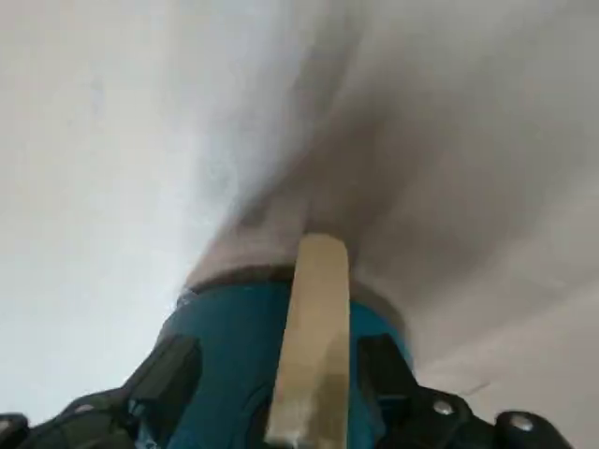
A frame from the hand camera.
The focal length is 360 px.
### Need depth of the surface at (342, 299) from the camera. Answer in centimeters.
About 20.3 cm.

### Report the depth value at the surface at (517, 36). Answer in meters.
About 0.165 m.

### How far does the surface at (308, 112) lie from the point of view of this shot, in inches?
About 7.8 in.

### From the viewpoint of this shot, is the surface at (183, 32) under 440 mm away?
Yes.

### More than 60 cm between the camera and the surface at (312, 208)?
No.

